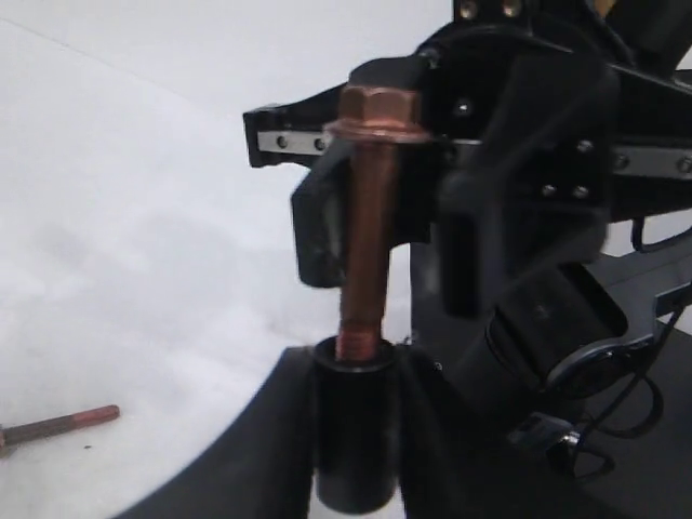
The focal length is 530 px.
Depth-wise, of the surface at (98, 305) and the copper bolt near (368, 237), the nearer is the copper bolt near (368, 237).
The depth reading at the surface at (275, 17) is 60.3 cm.
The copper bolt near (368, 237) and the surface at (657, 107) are 11.3 cm apart.
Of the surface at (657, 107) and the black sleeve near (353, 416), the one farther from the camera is the surface at (657, 107).
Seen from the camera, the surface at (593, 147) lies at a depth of 12.3 cm.
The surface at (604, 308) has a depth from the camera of 36.1 cm.
